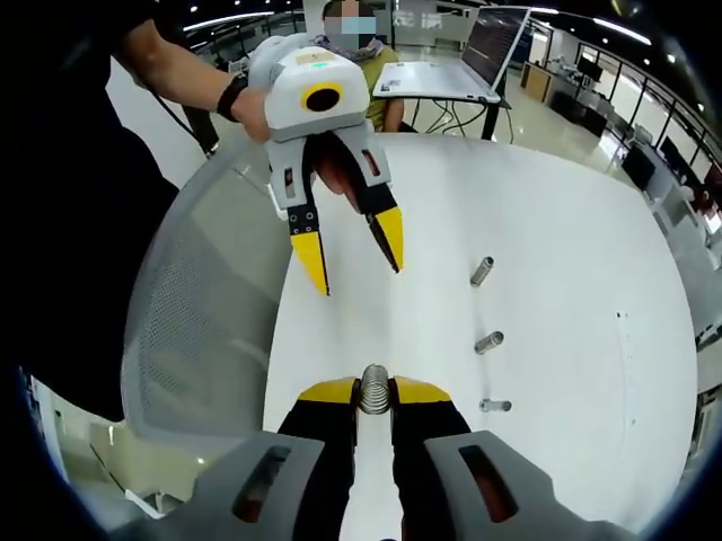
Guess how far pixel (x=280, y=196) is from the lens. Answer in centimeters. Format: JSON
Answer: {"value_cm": 16.3}
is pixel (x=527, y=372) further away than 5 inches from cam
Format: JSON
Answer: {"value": true}
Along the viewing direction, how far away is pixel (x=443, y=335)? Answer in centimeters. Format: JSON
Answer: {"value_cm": 27.9}
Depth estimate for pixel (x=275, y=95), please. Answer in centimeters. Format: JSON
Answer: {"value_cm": 11.1}
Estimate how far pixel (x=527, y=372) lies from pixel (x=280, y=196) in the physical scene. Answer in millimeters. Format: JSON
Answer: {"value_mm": 336}
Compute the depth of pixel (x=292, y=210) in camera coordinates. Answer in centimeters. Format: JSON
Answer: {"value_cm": 16.4}
